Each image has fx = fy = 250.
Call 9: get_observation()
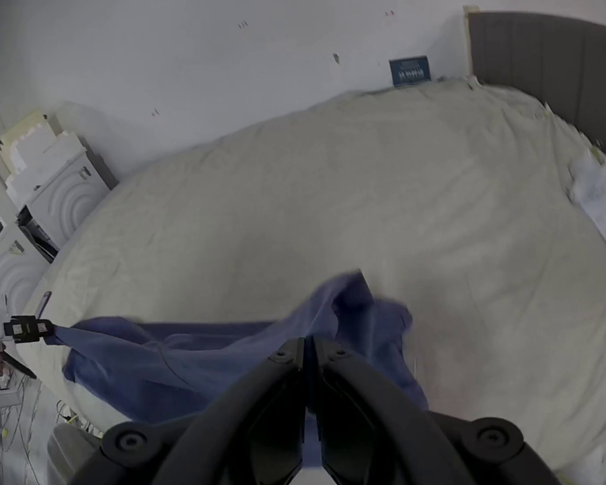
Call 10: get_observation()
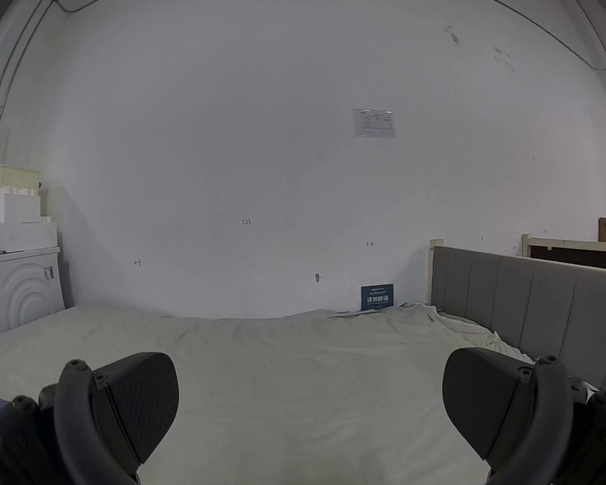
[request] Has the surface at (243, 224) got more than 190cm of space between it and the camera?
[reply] no
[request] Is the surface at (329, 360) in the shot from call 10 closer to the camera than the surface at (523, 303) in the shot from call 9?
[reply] no
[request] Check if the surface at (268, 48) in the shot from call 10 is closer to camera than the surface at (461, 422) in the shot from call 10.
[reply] no
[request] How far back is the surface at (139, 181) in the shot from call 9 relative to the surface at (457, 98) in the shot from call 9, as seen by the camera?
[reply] ~48.4cm
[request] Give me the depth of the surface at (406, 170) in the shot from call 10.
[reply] ~122.2cm
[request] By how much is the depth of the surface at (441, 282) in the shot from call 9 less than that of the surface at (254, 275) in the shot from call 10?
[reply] 95.4cm
